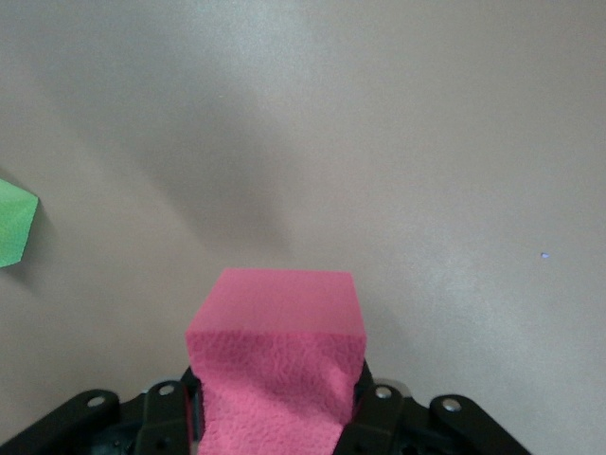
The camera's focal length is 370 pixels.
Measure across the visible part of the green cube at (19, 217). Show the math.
True size ≈ 6.5 cm
Opposite edges: (19, 187), (19, 262)
Size in the image = 262 - 187 = 75 px
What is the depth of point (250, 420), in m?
0.12
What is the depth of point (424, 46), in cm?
26.1
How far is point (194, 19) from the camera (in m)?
0.27
